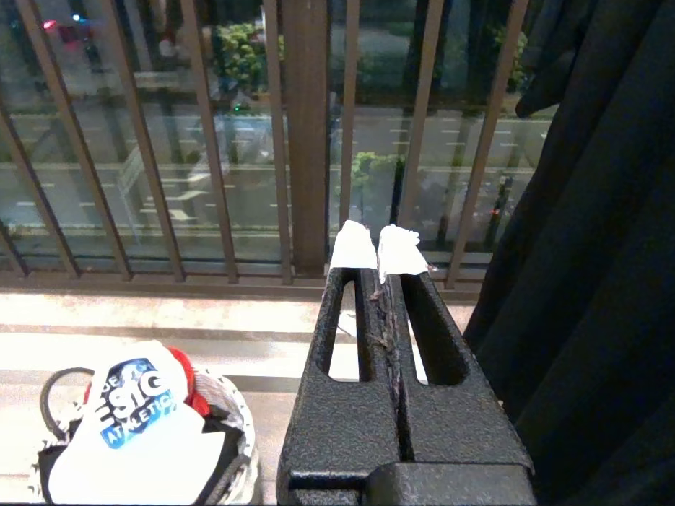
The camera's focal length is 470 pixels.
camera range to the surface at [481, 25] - 75.4 centimetres
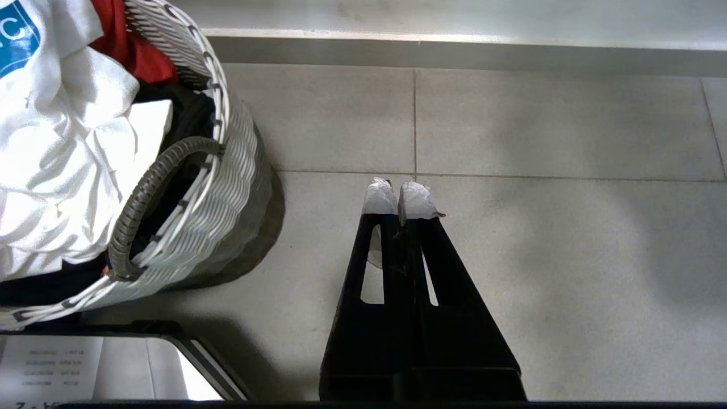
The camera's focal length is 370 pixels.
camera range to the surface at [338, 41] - 71.4 centimetres
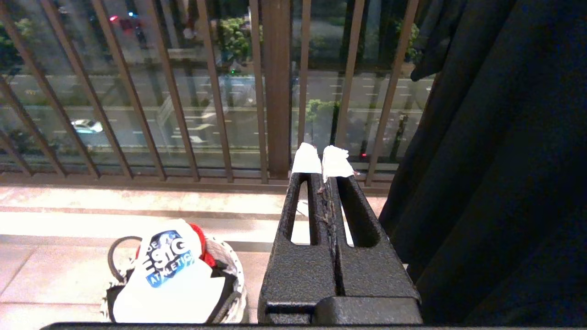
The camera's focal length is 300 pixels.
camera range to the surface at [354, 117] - 95.9 centimetres
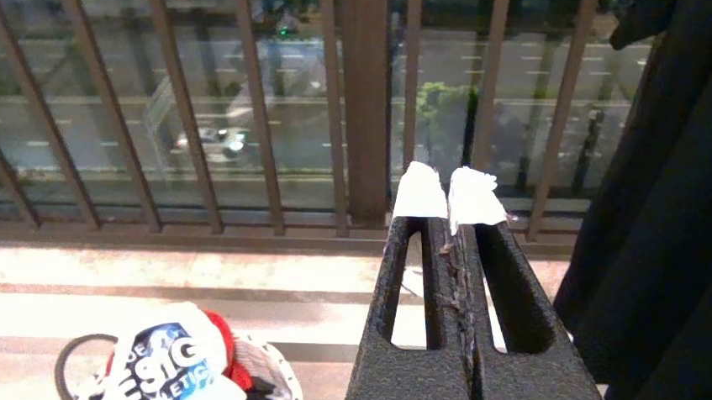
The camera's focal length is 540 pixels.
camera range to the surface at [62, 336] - 131.8 centimetres
